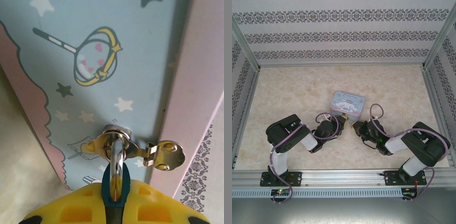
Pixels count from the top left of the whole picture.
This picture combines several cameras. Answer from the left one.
distance camera the padlock near [116, 186]
No need to be exact. about 77 mm
Length of the straight line joining the padlock near [116, 186] and the surface at [60, 184]? No need to be exact. about 98 mm
how far between the surface at [22, 23] and the surface at [7, 209]
No need to be exact. about 89 mm
distance from the surface at [6, 167] to the surface at [106, 112]? No need to be exact. about 56 mm
What's the depth to the surface at [105, 63]? No need to be exact. about 68 mm
Kindly provide the distance between the surface at [138, 39] and the surface at [105, 63]. No need to be exact. about 14 mm
Tell me how far into the scene the surface at [60, 184] sits, measured from the camera. No need to be exact. about 160 mm
Is the surface at [138, 39] more distant from the camera than 30 mm? True or false? true
